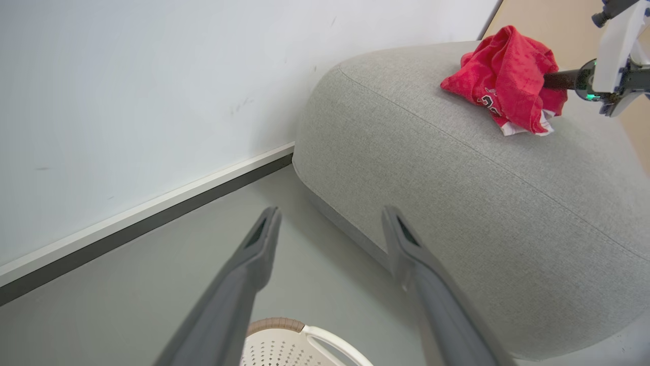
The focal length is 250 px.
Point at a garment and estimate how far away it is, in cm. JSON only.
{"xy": [497, 80], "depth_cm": 29.5}
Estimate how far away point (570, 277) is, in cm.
27.2
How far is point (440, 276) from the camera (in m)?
0.070
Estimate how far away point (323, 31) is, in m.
0.513
